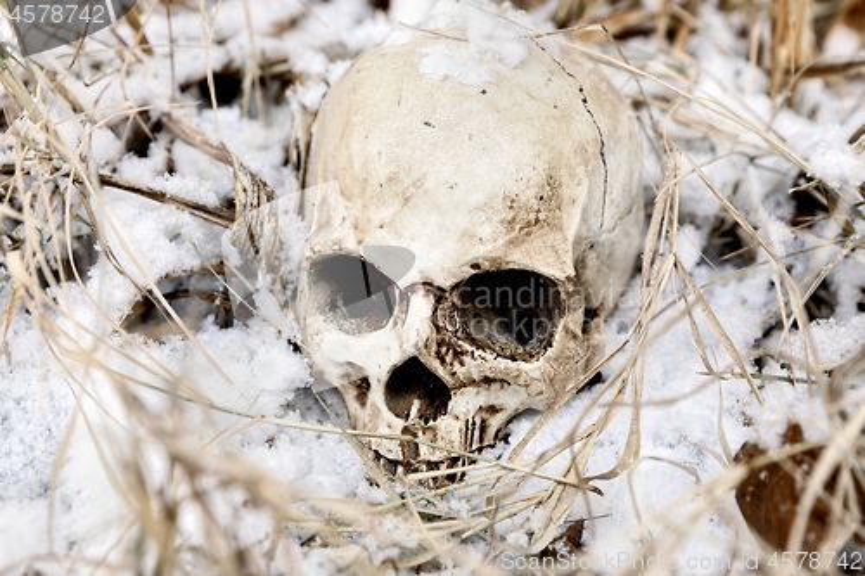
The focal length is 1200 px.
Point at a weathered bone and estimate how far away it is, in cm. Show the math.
Location: (466, 239)
Opposite edges: (403, 464), (525, 42)
Size in pixels = sqrt((525 - 403)**2 + (464 - 42)**2) = 439 px
True size ~ 15.5 cm
Distance = focal length * true size / size in pixels = 1200 * 15.5 / 439 = 42.4 cm
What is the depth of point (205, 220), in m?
0.48
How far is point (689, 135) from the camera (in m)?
0.54
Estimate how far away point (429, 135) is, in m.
0.41
